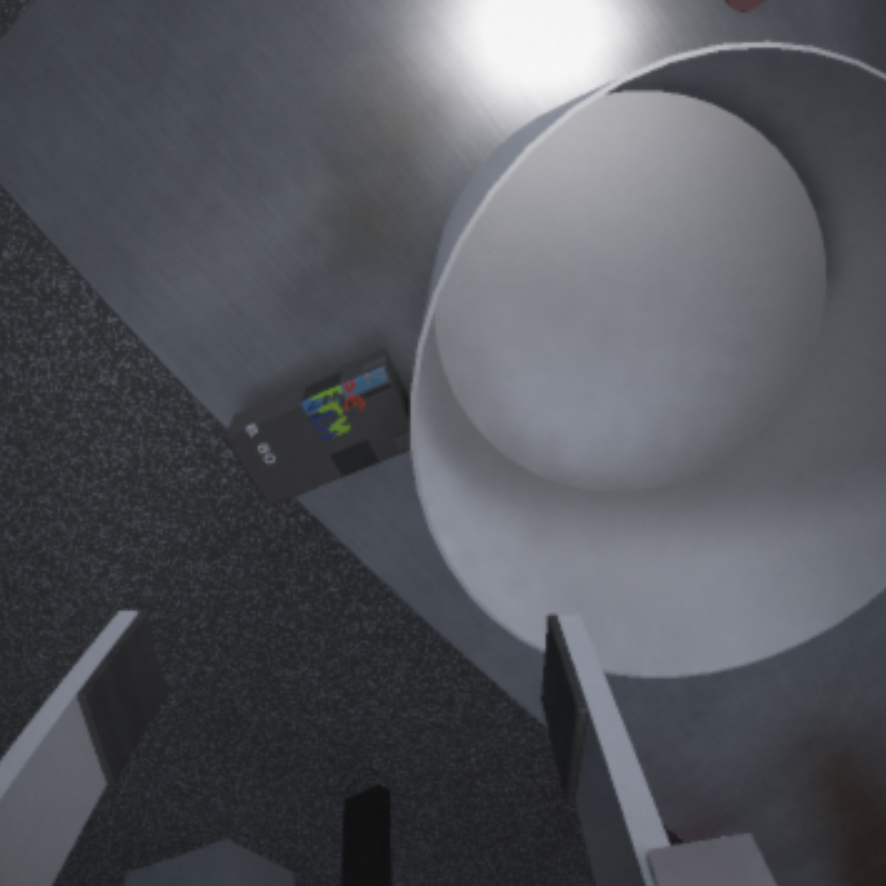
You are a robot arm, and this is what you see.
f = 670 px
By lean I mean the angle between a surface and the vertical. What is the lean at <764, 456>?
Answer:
around 6°
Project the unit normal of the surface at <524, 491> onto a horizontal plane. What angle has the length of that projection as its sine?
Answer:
around 84°
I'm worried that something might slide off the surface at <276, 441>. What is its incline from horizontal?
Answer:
around 0°
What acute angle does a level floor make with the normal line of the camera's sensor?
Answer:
around 62°
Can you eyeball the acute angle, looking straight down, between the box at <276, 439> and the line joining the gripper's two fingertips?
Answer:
around 22°
